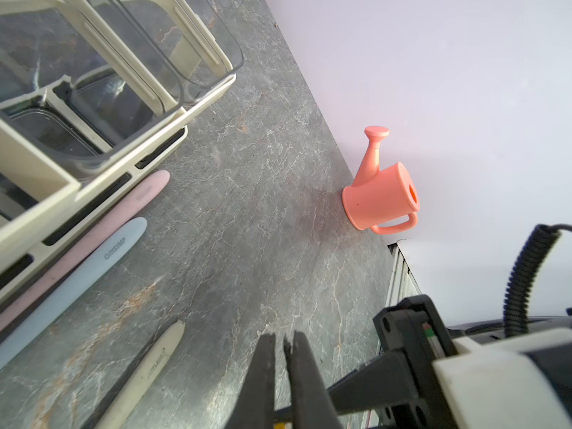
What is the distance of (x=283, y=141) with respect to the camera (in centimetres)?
40.7

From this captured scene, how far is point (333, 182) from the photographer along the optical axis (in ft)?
1.651

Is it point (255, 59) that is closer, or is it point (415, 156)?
point (255, 59)

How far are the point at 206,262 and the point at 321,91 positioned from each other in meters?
0.536

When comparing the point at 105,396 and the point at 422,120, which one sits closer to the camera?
the point at 105,396

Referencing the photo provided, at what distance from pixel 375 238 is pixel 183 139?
473 mm

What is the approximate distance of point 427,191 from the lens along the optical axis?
61.0 cm

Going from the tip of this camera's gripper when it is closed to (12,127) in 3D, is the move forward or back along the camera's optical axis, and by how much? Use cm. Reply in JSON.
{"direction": "back", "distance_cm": 2.8}

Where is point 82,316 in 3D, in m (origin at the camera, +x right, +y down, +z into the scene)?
(-0.131, 0.061, 0.149)

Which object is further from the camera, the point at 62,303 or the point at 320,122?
the point at 320,122

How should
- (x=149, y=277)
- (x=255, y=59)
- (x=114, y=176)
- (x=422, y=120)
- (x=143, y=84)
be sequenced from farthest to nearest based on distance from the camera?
1. (x=422, y=120)
2. (x=255, y=59)
3. (x=149, y=277)
4. (x=143, y=84)
5. (x=114, y=176)

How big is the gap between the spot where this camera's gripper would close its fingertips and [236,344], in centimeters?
15.1

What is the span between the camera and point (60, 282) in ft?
0.482

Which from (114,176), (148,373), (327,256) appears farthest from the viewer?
(327,256)

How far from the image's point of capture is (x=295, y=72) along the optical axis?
542 millimetres

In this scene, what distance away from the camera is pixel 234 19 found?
415mm

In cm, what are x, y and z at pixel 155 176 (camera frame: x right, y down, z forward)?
(-11.7, -3.2, 21.0)

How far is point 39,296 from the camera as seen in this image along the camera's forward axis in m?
0.137

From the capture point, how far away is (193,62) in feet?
0.634

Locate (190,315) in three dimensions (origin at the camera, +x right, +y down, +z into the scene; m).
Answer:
(-0.081, 0.080, 0.201)

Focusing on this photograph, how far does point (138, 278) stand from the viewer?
180mm

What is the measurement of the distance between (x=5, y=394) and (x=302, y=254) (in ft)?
0.930

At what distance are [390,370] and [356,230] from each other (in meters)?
0.418

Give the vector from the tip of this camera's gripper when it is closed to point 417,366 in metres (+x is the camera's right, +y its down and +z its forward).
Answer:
(0.061, 0.012, 0.012)

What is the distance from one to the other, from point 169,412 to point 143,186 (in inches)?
6.38

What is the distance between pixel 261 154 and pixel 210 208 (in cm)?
13.0

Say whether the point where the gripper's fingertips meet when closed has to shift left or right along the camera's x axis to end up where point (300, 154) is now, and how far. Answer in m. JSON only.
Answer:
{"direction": "right", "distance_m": 0.030}
